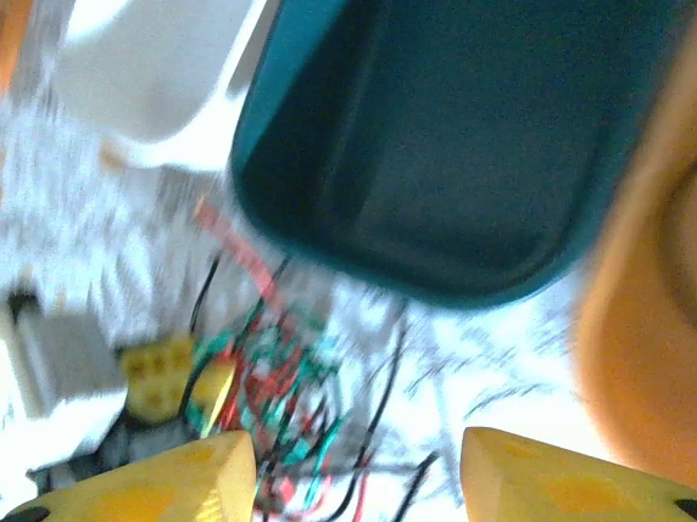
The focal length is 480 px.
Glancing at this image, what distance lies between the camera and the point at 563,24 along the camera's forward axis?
224 millimetres

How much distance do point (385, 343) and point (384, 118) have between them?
122 mm

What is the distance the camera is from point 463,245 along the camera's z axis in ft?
0.756

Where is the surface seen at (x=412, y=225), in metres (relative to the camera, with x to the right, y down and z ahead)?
(0.033, -0.018, 0.245)

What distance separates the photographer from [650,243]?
0.637 feet

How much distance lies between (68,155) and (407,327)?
0.341m

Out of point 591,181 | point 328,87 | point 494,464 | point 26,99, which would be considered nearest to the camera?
point 494,464

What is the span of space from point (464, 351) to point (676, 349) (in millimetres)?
85

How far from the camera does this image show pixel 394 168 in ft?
0.835

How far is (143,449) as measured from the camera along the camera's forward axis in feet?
0.671

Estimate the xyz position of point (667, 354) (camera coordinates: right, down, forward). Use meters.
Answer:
(0.127, 0.037, 0.185)

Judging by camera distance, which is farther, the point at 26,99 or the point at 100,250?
the point at 26,99

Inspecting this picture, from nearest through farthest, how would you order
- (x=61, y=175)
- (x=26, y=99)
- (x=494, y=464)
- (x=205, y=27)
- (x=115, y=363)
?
1. (x=494, y=464)
2. (x=115, y=363)
3. (x=205, y=27)
4. (x=61, y=175)
5. (x=26, y=99)

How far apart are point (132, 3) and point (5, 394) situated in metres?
0.298

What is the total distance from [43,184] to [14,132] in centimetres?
8.6

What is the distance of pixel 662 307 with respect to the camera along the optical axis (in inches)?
7.43

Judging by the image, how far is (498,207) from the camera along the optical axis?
0.738 ft

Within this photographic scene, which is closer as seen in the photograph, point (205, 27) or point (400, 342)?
point (400, 342)

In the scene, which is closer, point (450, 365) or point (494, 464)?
point (494, 464)

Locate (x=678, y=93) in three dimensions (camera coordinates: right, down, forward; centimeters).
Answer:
(10.0, -5.1, 14.3)

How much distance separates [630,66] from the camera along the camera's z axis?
20.7 centimetres

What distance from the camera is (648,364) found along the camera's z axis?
188 millimetres

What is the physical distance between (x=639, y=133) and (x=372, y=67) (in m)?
0.161
